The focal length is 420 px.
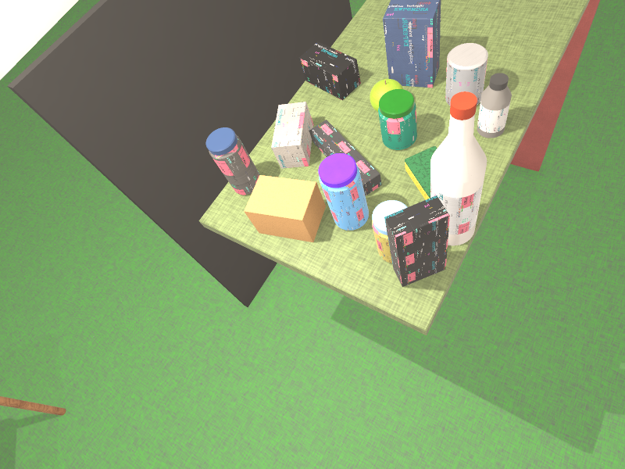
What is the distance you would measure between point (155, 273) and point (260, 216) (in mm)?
1347

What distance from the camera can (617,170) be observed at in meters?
1.658

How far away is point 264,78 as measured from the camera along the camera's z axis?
52.00 inches

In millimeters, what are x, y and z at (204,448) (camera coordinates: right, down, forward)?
(-389, 769, 1512)

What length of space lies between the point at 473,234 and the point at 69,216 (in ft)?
7.249

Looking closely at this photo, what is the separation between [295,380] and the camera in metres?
1.553

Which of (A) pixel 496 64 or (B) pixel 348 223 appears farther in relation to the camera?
(A) pixel 496 64

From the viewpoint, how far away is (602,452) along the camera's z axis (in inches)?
48.69

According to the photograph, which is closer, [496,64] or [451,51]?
[451,51]

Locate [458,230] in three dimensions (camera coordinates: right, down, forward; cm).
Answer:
(23.9, -0.7, 69.0)

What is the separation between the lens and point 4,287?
213.0 centimetres

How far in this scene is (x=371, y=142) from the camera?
2.938 feet

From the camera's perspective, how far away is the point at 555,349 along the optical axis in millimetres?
1400

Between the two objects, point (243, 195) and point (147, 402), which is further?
point (147, 402)

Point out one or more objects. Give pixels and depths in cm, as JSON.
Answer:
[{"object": "can", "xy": [466, 70], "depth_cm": 79.2}, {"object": "box", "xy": [412, 41], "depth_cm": 84.7}]

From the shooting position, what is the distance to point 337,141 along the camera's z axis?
0.869 meters

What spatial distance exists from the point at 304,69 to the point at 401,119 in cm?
33.4

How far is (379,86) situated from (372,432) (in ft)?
3.640
